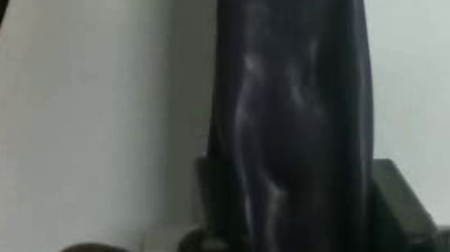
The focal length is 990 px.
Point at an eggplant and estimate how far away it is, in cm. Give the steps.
Position in the image: (292, 131)
Endpoints: (218, 8), (362, 2)
Size in pixels = √((362 - 218)² + (8 - 2)²) = 144 px
Physical size ≈ 2.6 cm
Distance from the camera = focal length × physical size / size in pixels = 990 × 2.6 / 144 = 17.9 cm
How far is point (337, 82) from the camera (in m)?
0.173
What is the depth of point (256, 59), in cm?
17.5
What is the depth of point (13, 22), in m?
0.247
